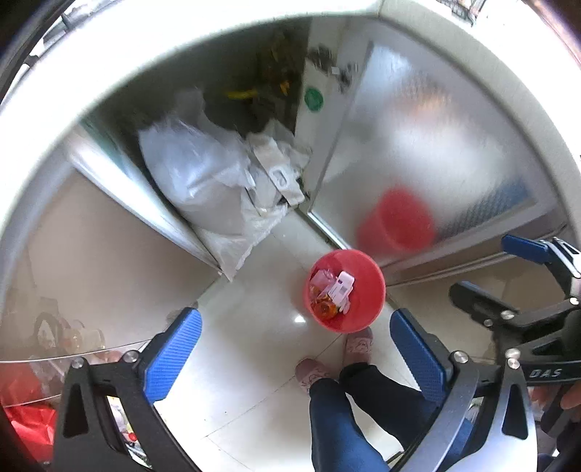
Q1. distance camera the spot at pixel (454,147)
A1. Approximately 21.6 cm.

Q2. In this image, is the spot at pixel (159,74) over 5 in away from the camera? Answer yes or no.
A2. Yes.

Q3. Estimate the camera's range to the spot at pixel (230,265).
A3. Approximately 63.8 cm.

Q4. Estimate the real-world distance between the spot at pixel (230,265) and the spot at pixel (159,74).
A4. Approximately 52.9 cm.

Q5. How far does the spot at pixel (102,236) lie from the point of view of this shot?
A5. Approximately 18.2 cm.

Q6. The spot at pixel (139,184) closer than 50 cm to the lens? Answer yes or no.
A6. Yes.

